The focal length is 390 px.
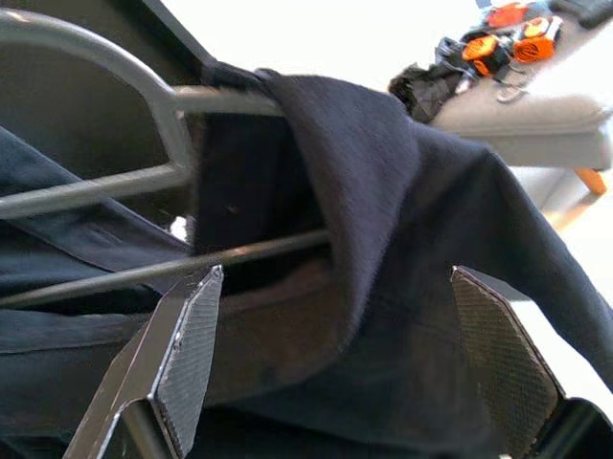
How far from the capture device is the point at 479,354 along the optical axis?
9.4 cm

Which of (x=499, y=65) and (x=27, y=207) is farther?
(x=499, y=65)

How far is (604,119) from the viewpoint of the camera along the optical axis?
80.5cm

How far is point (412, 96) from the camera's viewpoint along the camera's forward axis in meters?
1.10

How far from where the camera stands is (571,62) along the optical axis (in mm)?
863

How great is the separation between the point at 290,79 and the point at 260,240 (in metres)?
0.07

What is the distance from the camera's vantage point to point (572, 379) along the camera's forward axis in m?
0.07

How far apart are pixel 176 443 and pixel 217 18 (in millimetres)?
1074

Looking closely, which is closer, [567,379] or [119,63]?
[567,379]

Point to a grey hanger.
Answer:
(106, 189)

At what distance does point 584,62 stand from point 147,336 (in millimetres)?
1071

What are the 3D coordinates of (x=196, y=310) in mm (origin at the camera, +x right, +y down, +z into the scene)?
(-25, 20, 88)

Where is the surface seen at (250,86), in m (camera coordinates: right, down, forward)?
(-0.018, -0.045, 0.126)

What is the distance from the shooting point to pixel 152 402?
0.07 meters

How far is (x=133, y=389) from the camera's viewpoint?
6.7 cm

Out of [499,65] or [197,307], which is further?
[499,65]

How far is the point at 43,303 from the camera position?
163 mm

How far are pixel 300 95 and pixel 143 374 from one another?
0.283ft
